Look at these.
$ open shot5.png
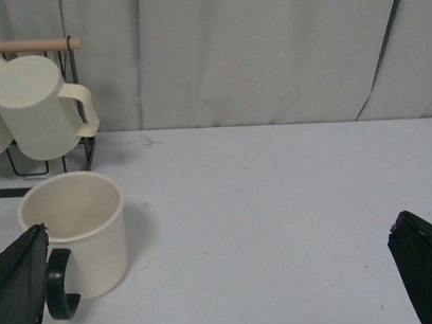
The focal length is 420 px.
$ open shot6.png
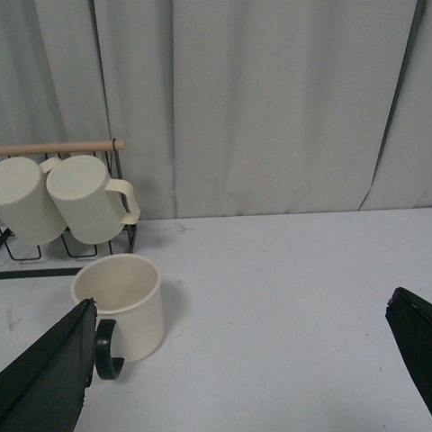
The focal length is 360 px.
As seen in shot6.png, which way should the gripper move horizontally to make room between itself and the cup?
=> right
